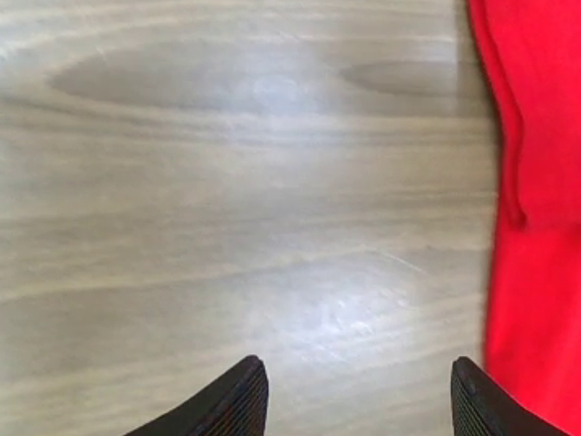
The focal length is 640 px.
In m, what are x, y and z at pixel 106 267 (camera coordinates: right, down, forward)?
(-0.060, 0.017, 0.219)

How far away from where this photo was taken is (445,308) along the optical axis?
266mm

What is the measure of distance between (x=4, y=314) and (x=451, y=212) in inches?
6.56

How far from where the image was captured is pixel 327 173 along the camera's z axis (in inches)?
9.44

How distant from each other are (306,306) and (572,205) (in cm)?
13.0

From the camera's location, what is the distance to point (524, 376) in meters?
0.277

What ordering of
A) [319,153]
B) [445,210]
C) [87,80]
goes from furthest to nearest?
[445,210]
[319,153]
[87,80]

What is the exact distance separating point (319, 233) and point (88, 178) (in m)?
0.081

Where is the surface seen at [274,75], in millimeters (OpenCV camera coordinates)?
(-5, -48, 229)

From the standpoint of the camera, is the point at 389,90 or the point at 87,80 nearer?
the point at 87,80

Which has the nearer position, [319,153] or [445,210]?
[319,153]

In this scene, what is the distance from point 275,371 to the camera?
24.4cm

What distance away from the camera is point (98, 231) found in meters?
0.217

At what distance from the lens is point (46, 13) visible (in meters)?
0.205

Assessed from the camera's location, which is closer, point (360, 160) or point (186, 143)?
point (186, 143)

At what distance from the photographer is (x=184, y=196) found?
8.82 inches

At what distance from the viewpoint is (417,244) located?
257 millimetres

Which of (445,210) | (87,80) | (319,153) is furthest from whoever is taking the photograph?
(445,210)

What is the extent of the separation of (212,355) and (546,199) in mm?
155

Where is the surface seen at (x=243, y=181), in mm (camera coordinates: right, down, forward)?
(-16, -12, 230)

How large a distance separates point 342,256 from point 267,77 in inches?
2.78

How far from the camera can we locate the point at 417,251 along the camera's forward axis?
0.843 ft

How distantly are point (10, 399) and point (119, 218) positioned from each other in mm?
68
